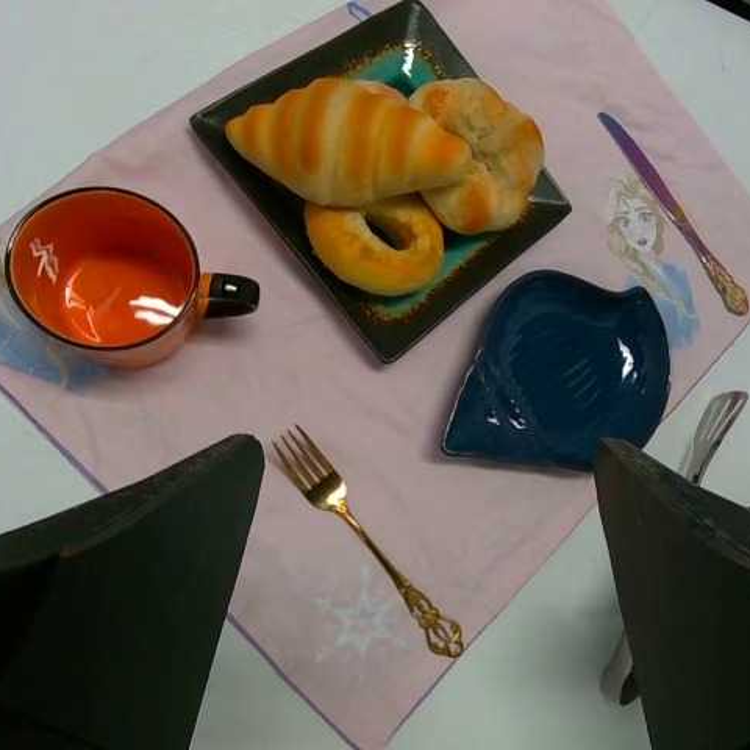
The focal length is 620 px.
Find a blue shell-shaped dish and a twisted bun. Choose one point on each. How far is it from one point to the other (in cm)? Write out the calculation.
Blue shell-shaped dish: at (561, 366), depth ≈ 47.3 cm
Twisted bun: at (483, 149), depth ≈ 42.8 cm
Gap across the image ≈ 16.3 cm
Depth gap = 47.3 − 42.8 = 4.5 cm
Distance = √(gap across the image² + depth gap²) = √(16.3² + 4.5²) = 16.9 cm
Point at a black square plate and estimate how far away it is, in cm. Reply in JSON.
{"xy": [278, 192], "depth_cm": 40.9}
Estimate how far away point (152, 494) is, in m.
0.103
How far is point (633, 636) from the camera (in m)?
0.120
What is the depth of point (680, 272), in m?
0.549
